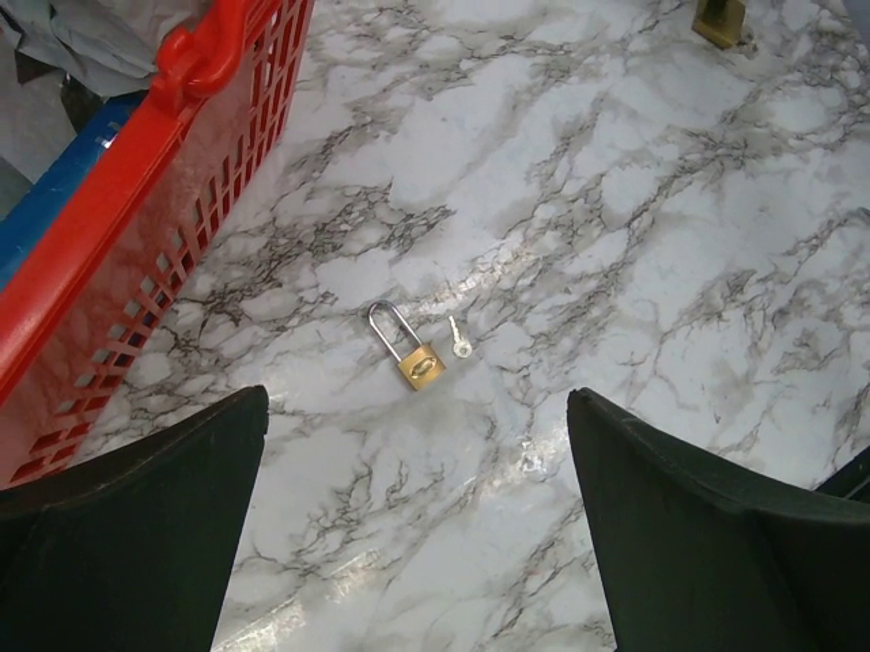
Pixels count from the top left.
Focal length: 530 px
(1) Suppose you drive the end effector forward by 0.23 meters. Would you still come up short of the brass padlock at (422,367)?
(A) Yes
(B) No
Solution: B
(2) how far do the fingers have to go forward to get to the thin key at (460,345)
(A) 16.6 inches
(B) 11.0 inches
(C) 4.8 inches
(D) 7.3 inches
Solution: D
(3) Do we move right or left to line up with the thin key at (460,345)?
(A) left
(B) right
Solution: B
